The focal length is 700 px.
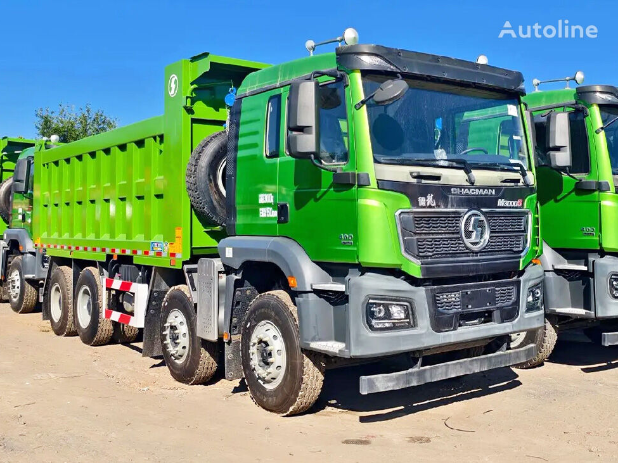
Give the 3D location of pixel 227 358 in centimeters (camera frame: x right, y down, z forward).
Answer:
(-75, 117, 647)

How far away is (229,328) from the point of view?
6433 millimetres

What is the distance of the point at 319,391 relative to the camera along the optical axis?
5.74 meters

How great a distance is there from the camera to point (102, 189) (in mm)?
9371

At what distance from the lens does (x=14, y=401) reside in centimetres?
651

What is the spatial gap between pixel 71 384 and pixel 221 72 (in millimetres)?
3597

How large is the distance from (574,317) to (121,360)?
5.34m

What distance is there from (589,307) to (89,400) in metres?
5.11

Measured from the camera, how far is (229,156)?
21.7 feet

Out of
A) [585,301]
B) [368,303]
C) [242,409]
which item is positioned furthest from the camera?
[585,301]

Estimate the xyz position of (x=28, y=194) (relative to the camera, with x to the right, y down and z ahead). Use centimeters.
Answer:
(-514, -67, 1284)

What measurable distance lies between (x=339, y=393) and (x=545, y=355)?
8.54 feet

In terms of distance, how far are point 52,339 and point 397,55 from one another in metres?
7.29

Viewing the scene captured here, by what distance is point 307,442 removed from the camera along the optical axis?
5.22 m

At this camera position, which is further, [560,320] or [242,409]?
[560,320]

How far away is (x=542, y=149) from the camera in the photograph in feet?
25.8

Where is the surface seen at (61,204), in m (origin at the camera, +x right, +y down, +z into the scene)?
(-3.89, -0.42, 10.99)

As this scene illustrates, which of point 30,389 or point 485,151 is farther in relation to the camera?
point 30,389

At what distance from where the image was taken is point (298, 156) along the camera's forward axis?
530cm

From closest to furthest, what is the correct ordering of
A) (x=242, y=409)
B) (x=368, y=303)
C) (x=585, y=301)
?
(x=368, y=303) → (x=242, y=409) → (x=585, y=301)

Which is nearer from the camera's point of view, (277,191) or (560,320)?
(277,191)

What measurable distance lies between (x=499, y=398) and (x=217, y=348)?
280 centimetres

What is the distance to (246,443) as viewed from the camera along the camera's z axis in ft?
17.1
